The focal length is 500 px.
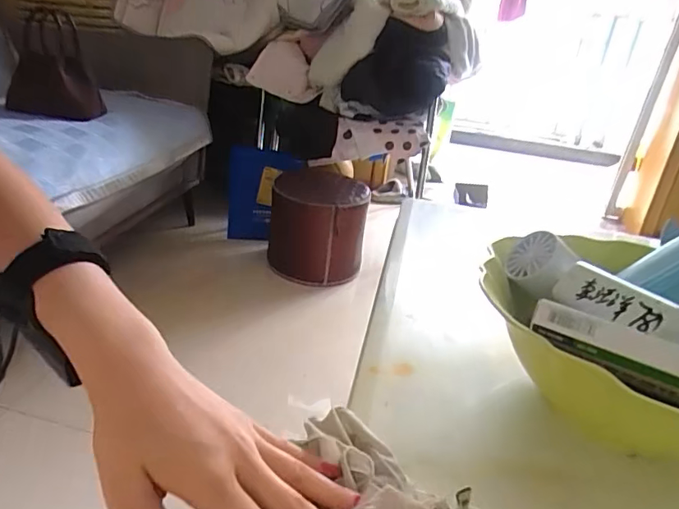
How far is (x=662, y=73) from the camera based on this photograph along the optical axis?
90.50 inches

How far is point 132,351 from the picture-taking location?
276 mm

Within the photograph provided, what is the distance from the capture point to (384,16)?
1.601 m

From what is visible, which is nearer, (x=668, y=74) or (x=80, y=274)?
(x=80, y=274)

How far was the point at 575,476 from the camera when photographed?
14.69 inches

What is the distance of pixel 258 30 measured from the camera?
66.50 inches

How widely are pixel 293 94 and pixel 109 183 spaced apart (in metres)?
0.811

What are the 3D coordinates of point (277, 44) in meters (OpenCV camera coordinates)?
(-0.221, -0.750, 1.731)

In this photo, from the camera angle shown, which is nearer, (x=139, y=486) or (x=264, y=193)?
(x=139, y=486)

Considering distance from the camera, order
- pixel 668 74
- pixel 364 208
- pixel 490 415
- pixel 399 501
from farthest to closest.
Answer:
pixel 668 74 > pixel 364 208 > pixel 490 415 > pixel 399 501

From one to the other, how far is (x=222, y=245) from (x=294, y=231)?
35.0 cm

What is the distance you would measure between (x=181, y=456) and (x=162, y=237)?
1.591 m

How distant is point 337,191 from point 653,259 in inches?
41.45

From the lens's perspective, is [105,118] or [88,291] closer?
[88,291]

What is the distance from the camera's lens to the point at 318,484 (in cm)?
27.7

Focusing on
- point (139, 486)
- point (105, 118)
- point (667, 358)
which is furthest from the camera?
point (105, 118)

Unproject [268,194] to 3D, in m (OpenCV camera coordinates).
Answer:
(-0.254, -0.213, 1.741)

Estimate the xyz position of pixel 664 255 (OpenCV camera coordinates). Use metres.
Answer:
(0.283, 0.000, 0.450)

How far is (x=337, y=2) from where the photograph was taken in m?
1.642

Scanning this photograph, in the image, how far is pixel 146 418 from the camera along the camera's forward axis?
255 millimetres

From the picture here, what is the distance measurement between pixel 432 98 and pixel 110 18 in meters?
1.408

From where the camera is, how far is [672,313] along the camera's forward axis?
0.336 meters

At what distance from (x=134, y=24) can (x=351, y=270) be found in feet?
4.825
